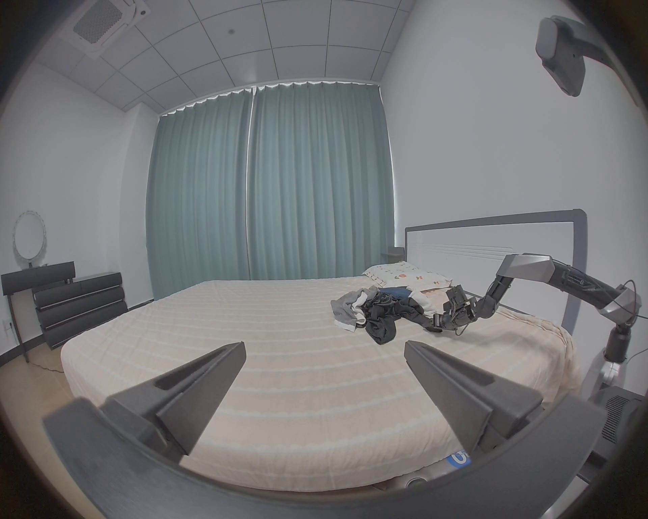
The direct distance between the surface at (335, 419) and the surface at (276, 341) works out to 363 mm.
The depth of the surface at (356, 163) is 1864 mm.
Between the surface at (204, 213) and the surface at (276, 341), the one closer to the camera is the surface at (276, 341).
Behind the surface at (305, 349), at a greater camera distance, sits the surface at (343, 231), by 1416 mm.
From where the picture was taken, the surface at (291, 395) is about 342 mm away.
In this image, the depth of the surface at (335, 419) is roughly 277 mm.
